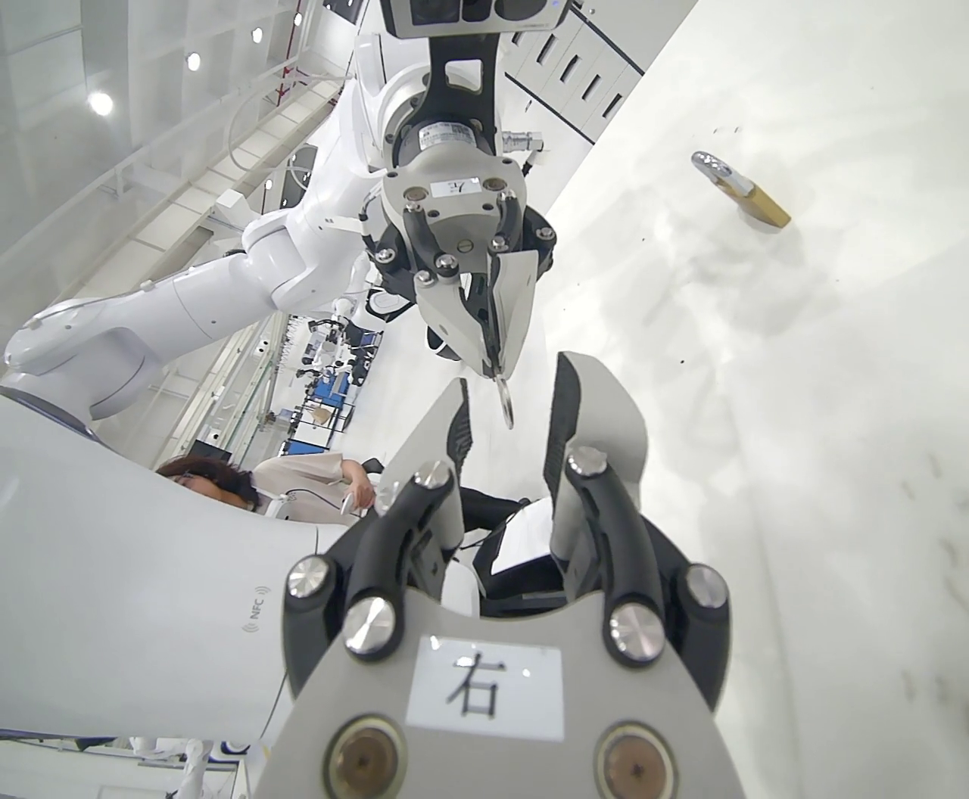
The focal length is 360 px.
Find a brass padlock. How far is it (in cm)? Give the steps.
Pixel: (744, 194)
Opposite edges: (697, 150), (783, 227)
Apparent size = sqrt((783 - 697)^2 + (227 - 150)^2) = 115 px
True size ≈ 6.9 cm
Distance = focal length * true size / apparent size = 360 * 6.9 / 115 = 21.6 cm
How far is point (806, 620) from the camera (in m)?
0.14
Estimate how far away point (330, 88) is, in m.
5.41
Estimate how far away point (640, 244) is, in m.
0.33
